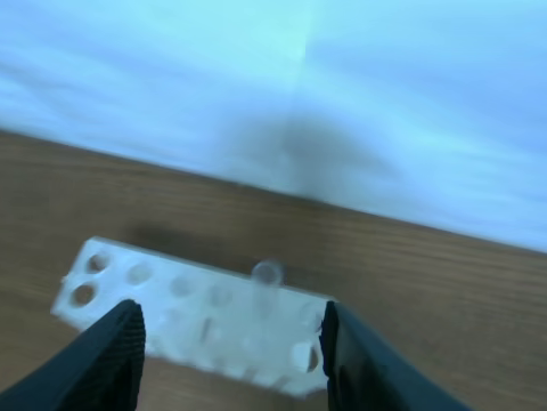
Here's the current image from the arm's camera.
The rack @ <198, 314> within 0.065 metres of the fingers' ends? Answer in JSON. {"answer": false}
